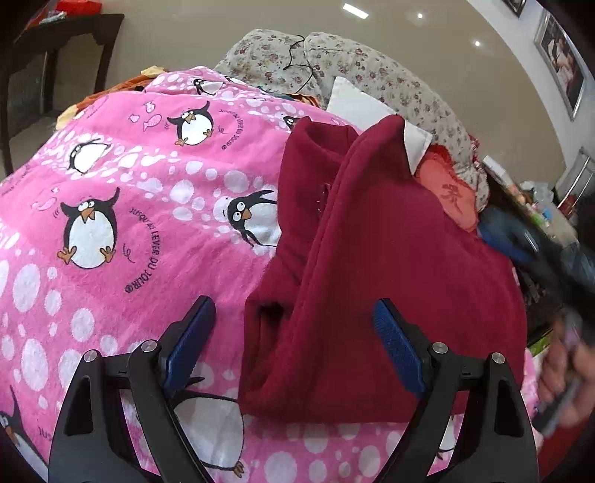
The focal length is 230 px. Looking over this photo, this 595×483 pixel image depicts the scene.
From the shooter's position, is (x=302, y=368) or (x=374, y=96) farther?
(x=374, y=96)

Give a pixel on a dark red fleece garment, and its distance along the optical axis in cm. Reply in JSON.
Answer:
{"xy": [389, 268], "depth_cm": 13.7}

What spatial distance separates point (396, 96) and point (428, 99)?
0.15 m

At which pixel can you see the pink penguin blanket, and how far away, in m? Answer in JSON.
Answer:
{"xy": [122, 193], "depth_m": 0.110}

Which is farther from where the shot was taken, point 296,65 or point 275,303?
point 296,65

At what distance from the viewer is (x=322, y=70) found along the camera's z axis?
0.62m

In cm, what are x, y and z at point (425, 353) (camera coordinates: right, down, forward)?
(4.9, 4.1, 6.8)

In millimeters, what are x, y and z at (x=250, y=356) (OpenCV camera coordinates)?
(-22, 57, 104)

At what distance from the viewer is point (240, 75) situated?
623 mm

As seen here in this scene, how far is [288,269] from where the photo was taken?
12.7 cm

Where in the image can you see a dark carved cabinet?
[535,289]

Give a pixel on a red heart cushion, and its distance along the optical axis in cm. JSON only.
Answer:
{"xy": [450, 197], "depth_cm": 71.7}

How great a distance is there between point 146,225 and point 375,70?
0.89 m

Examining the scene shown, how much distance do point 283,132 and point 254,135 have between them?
0.103 feet

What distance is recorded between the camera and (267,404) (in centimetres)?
8.2

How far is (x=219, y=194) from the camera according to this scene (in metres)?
0.15

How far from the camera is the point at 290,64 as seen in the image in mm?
602

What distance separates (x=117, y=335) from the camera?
73mm

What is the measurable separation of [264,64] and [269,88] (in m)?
0.10

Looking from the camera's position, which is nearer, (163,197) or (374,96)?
(163,197)

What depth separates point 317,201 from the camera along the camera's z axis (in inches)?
5.66

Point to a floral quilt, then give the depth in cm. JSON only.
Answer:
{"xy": [357, 70], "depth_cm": 61.9}
